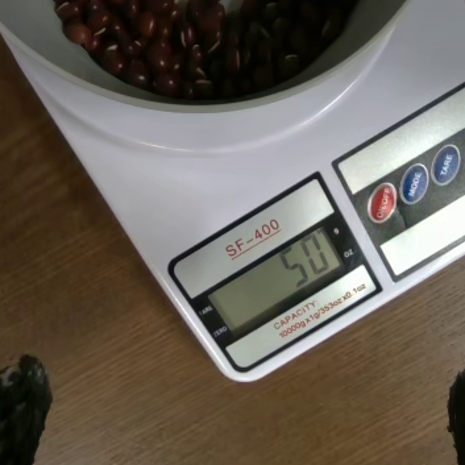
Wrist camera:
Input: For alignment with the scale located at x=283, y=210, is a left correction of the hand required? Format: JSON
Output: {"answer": false}
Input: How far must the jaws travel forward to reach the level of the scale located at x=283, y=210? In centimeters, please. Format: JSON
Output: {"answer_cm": 8.0}
